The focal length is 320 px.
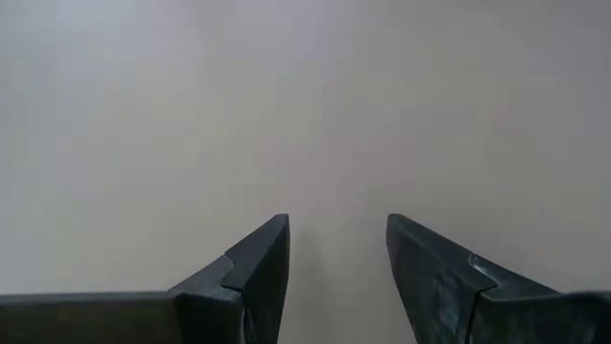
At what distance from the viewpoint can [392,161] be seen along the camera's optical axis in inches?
5.73

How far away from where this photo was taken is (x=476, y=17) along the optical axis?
0.19 metres

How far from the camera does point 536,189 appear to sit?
0.445 ft

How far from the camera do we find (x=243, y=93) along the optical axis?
0.17 metres

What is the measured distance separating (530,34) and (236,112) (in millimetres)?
173

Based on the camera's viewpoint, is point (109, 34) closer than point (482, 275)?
No

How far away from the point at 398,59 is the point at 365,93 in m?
0.03

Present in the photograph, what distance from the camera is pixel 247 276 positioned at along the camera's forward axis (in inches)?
2.51

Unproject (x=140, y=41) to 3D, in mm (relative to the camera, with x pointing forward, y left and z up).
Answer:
(190, 100, 79)

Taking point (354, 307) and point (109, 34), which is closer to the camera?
point (354, 307)

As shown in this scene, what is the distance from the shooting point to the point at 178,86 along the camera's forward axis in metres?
0.17

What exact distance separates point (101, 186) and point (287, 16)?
0.462ft

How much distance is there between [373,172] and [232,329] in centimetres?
10.4

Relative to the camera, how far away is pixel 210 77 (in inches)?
6.88

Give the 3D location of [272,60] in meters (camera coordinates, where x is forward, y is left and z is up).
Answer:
(0.178, 0.019, 0.063)

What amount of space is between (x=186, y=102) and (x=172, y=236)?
2.86 inches

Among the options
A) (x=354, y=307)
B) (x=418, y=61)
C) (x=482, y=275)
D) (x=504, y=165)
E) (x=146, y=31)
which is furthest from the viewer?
(x=146, y=31)

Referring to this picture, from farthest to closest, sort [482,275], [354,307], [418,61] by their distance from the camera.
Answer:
1. [418,61]
2. [354,307]
3. [482,275]

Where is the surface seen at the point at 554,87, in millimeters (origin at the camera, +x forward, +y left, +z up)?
(160, -129, 44)

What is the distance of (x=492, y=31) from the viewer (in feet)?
0.59

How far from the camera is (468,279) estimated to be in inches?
2.43

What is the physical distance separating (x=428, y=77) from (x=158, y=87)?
0.15 meters

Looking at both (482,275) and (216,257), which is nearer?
(482,275)
